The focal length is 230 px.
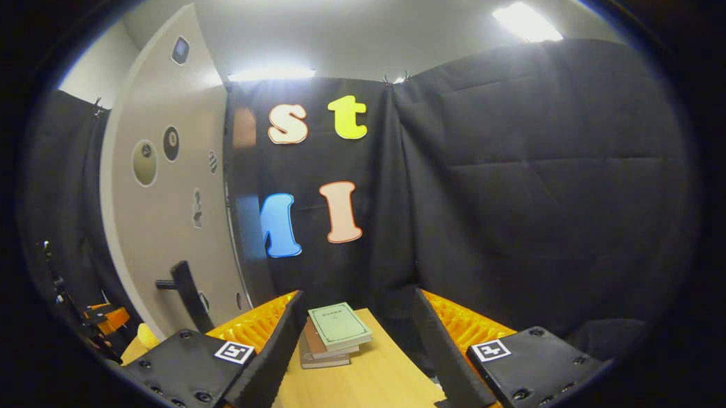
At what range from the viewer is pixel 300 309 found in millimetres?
135

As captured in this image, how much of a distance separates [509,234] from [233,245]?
803 millimetres

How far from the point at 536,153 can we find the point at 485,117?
0.253 meters

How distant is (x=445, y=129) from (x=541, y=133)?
403 mm

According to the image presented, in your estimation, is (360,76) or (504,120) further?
(360,76)

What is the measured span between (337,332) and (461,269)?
20.95 inches

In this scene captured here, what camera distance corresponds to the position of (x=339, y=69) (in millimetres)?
1068

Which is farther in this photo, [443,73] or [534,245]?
[443,73]

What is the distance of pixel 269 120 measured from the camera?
34.00 inches

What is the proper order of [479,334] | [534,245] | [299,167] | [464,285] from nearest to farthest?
[479,334], [534,245], [464,285], [299,167]

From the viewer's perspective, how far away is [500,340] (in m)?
0.065

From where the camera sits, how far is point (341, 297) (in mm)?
1000

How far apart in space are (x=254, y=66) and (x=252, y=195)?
37.40 inches

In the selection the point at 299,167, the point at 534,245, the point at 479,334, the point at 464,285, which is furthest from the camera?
the point at 299,167

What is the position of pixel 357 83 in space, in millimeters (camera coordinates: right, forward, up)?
(-25, 1059, 752)

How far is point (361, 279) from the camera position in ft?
3.430

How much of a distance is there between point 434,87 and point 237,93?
835 millimetres

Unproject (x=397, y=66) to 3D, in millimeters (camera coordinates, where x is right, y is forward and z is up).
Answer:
(200, 1026, 887)

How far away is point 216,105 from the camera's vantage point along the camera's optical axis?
316 millimetres

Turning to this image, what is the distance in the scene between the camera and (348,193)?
3.333 ft

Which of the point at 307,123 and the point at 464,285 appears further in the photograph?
the point at 307,123

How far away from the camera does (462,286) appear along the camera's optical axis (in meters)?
0.761

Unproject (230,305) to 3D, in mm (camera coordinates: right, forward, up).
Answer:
(-229, 299, -202)
